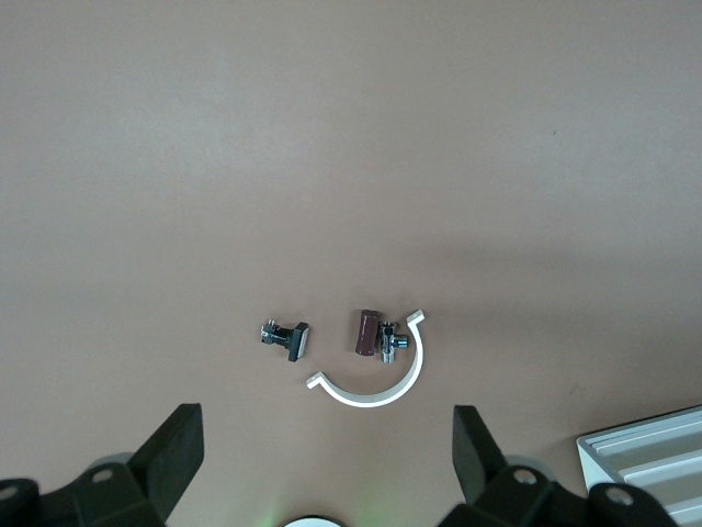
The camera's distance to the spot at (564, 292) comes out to 618 mm.
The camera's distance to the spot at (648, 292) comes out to 620 mm.
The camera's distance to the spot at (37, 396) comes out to 639 mm.
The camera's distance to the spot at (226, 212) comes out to 590 mm.
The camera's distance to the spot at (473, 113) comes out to 568 mm.
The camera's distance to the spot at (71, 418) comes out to 647 mm.
